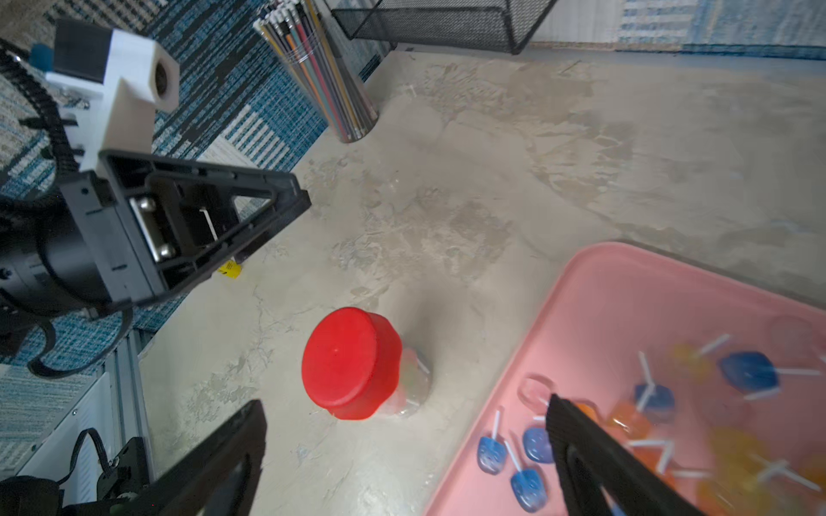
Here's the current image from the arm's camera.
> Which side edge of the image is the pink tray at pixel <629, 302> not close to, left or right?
Left
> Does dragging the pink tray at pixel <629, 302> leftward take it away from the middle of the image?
No
